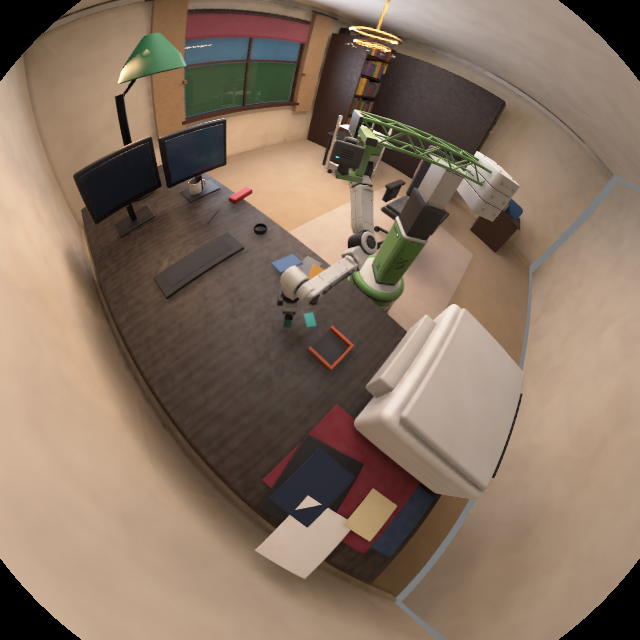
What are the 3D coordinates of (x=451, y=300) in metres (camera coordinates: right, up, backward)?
(1.444, 0.214, -2.367)

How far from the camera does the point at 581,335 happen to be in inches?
55.24

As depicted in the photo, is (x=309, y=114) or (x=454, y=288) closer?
(x=454, y=288)

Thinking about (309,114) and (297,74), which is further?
(309,114)

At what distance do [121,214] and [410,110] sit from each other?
4.403 meters

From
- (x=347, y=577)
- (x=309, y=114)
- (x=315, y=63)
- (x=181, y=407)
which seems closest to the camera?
(x=181, y=407)

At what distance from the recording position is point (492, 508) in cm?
113.9

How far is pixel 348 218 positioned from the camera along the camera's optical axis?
2616 mm

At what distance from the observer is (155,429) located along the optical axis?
103.2cm

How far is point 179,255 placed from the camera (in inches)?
41.30

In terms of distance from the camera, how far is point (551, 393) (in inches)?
57.10

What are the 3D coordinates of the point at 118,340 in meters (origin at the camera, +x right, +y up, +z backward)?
(-1.523, -0.155, -1.367)

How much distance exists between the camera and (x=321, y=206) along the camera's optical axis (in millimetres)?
2661

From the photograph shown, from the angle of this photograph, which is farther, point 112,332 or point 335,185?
point 335,185

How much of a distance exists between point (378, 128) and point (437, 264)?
10.049ft

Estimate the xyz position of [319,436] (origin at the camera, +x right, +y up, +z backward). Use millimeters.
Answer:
(-2, -419, -796)

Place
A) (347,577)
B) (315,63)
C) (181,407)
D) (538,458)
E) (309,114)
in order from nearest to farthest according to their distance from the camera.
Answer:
(181,407), (347,577), (538,458), (315,63), (309,114)

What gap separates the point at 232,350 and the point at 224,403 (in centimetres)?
21.0

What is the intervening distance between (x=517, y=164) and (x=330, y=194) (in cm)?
338.4

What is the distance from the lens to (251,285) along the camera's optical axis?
41.28 inches

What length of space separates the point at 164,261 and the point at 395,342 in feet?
3.932

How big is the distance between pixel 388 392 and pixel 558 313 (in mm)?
3118

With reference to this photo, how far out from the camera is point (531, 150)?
83.35 inches
